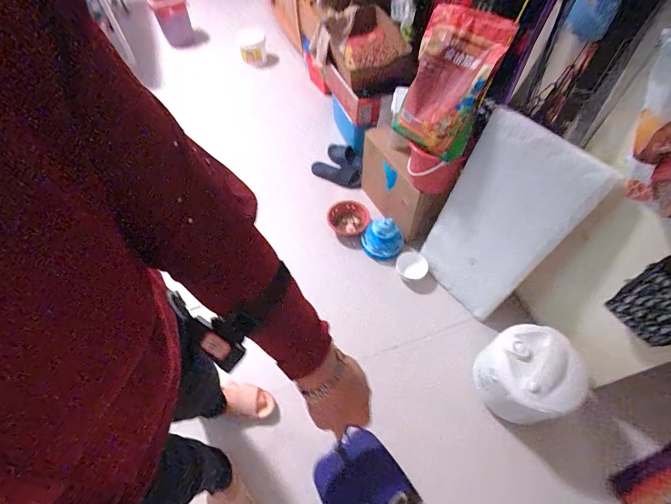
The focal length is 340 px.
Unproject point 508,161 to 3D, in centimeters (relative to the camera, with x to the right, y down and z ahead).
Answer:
(51.4, -26.9, 100.8)

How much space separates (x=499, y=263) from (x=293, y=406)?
89.1 cm

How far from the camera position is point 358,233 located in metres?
1.50

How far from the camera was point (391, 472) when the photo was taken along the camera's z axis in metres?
0.97

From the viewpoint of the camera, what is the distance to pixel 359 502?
945mm

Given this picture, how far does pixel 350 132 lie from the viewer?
66.06 inches

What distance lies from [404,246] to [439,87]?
0.65 meters

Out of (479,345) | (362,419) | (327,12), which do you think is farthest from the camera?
(327,12)

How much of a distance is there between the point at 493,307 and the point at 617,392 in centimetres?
53.0

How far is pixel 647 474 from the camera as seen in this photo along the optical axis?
104.8cm

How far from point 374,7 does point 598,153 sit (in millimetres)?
1246

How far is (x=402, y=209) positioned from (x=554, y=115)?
2.059 ft

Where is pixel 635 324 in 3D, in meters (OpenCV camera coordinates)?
(0.746, 0.179, 0.845)

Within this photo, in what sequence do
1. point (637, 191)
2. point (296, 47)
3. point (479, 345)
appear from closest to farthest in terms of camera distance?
1. point (637, 191)
2. point (479, 345)
3. point (296, 47)

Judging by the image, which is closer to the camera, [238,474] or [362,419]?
[362,419]

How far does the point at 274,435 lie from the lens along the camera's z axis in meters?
1.11

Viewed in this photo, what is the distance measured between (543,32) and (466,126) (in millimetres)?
274

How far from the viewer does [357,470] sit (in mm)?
974

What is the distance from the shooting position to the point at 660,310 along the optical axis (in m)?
0.78

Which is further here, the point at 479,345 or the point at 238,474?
the point at 479,345

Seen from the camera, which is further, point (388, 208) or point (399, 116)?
point (388, 208)

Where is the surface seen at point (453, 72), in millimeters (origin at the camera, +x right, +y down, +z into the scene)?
(327, -498, 943)

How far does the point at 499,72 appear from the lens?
113.9 cm
